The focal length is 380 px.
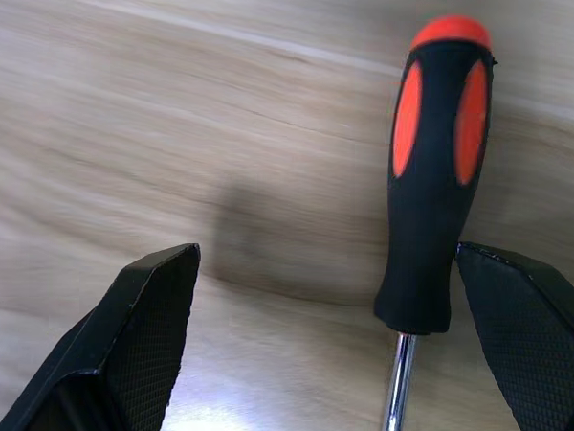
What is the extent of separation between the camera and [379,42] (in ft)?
0.392

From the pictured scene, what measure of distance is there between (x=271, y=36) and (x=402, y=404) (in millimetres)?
118

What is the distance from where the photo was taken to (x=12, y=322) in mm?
119

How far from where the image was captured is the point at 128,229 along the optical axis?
0.121 meters

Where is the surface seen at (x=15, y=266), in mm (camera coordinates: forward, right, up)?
(121, -88, -17)

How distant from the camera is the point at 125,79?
0.128m

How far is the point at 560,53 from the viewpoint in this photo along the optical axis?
115 millimetres

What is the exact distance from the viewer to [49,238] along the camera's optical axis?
0.122 m

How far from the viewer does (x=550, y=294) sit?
2.67 inches

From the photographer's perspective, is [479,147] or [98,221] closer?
[479,147]

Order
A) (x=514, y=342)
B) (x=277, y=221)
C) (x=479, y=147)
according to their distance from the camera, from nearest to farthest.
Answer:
(x=514, y=342) < (x=479, y=147) < (x=277, y=221)

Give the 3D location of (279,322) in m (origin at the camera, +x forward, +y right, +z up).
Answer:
(0.111, -0.002, -0.032)

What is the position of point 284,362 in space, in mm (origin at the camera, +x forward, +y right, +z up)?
(109, -1, -43)

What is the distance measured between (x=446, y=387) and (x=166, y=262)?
8.1 cm

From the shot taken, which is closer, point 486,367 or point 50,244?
point 486,367

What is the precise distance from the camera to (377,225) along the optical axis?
0.112 metres

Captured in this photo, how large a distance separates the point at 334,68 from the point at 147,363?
0.099 meters

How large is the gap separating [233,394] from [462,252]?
2.98 inches

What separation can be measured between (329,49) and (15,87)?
0.354 feet

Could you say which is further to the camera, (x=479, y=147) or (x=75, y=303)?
(x=75, y=303)

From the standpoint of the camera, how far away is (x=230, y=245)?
0.116 m

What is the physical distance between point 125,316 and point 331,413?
0.070m

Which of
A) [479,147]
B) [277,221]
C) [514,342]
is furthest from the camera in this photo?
[277,221]
